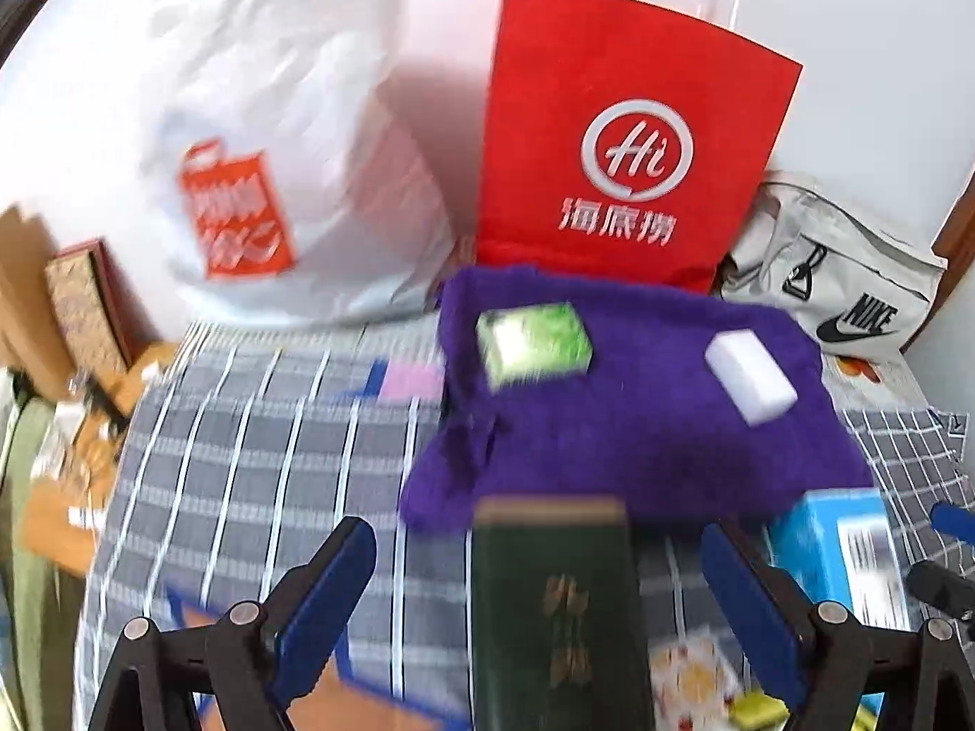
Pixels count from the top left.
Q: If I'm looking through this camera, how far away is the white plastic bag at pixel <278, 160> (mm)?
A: About 180 mm
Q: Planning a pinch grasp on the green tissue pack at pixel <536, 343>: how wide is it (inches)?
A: About 3.2 in
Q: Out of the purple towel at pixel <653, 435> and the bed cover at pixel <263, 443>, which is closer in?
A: The bed cover
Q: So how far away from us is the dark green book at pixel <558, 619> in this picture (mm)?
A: About 174 mm
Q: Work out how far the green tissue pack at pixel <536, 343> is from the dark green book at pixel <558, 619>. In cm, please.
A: About 19.2 cm
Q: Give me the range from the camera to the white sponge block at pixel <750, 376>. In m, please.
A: About 0.334 m
